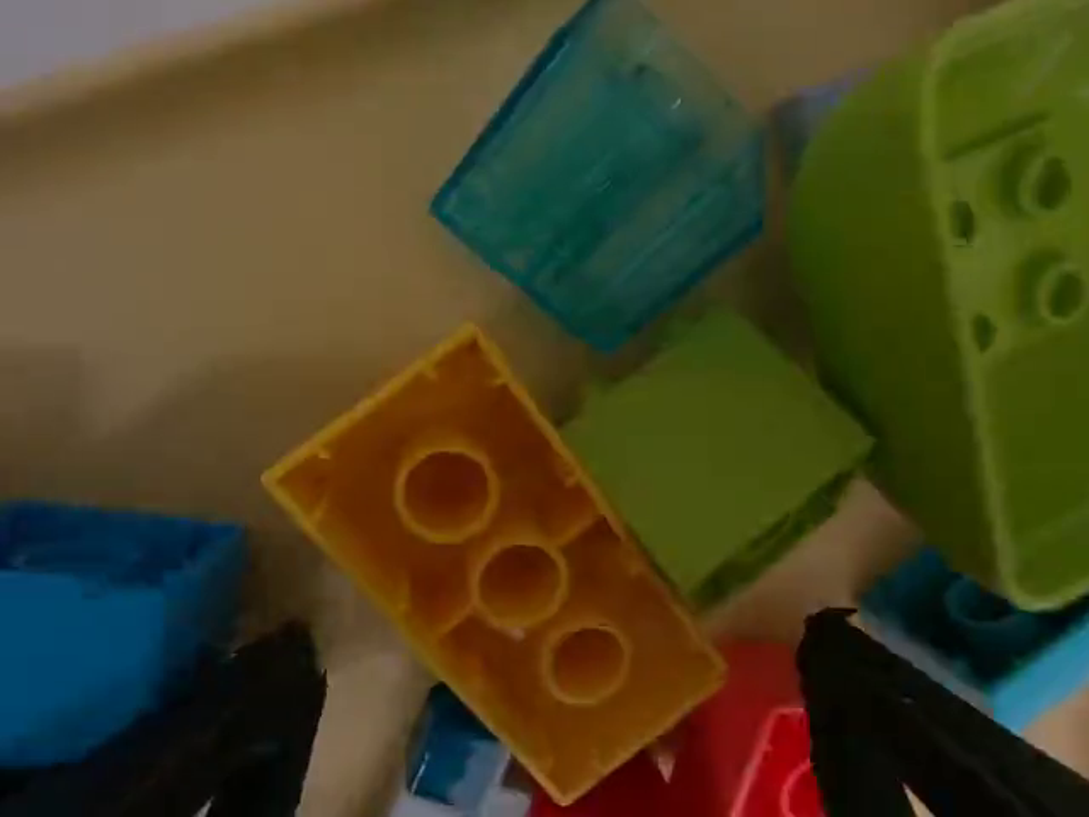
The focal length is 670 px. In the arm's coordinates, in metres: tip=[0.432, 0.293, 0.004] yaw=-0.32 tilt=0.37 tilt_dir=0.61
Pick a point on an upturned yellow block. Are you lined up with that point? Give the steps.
Upturned yellow block: pixel (485, 586)
Spot straight below the gripper: (561, 653)
Gap right in the image ≈ -0.011 m
Gap up in the image ≈ 0.011 m
Image right, in the arm's axes = (cos(yaw), sin(yaw)) = (cos(-0.32), sin(-0.32)) = (0.949, -0.315)
Image up, in the arm's axes = (-sin(yaw), cos(yaw)) = (0.315, 0.949)
Move = gap right × image right + gap up × image up = -0.011 × (0.949, -0.315) + 0.011 × (0.315, 0.949) = (-0.007, 0.014) m
Target = tip + move = (0.432, 0.293) + (-0.007, 0.014) = (0.425, 0.307) m
Distance to move = √((-0.007)² + 0.014²) = 0.016 m
Lined up (within 0.02 m)? 0.016 < 0.02, so yes
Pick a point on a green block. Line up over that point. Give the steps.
Green block: pixel (724, 451)
Spot straight below the gripper: (561, 653)
Gap right in the image ≈ 0.022 m
Gap up in the image ≈ 0.029 m
Image right, in the arm's axes = (cos(yaw), sin(yaw)) = (cos(-0.32), sin(-0.32)) = (0.949, -0.315)
Image up, in the arm's axes = (-sin(yaw), cos(yaw)) = (0.315, 0.949)
Move = gap right × image right + gap up × image up = 0.022 × (0.949, -0.315) + 0.029 × (0.315, 0.949) = (0.030, 0.021) m
Target = tip + move = (0.432, 0.293) + (0.030, 0.021) = (0.462, 0.314) m
Distance to move = √(0.030² + 0.021²) = 0.037 m
Lined up to begin with (within 0.02 m)? 0.037 ≥ 0.02, so no
